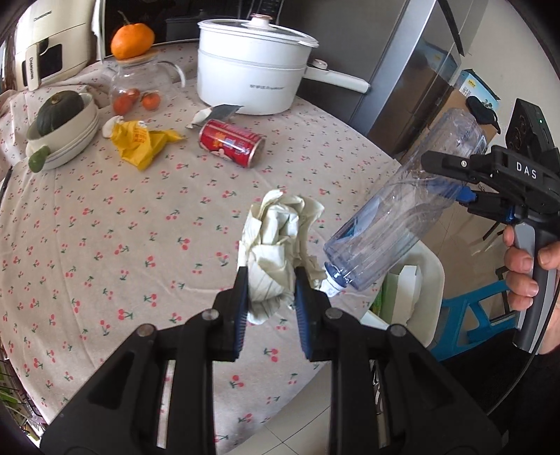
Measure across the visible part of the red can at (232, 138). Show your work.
Actual size ≈ 4.9 cm
Opposite edges: (223, 158), (238, 126)
Apparent size = √((238 - 223)² + (158 - 126)²) = 35 px
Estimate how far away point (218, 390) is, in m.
0.146
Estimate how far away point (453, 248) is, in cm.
83.5
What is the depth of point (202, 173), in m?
0.291
